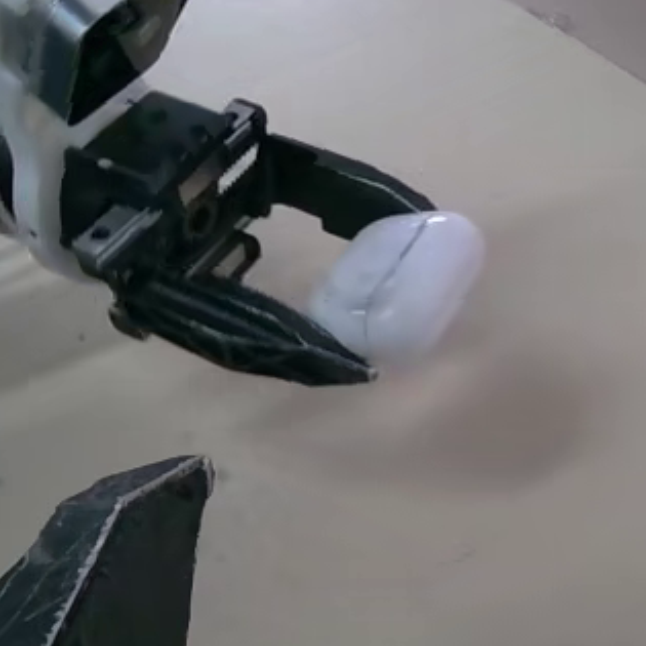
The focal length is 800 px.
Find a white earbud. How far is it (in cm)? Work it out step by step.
Pixel: (392, 294)
Edge pixels: (354, 349), (447, 214)
Span in pixels = sqrt((447 - 354)**2 + (349 - 214)**2) = 164 px
Actual span ~ 4.7 cm
Distance = focal length * actual span / span in pixels = 800 * 4.7 / 164 = 22.9 cm
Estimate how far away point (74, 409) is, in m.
0.30
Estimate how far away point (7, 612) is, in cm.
6.5
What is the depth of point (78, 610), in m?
0.07
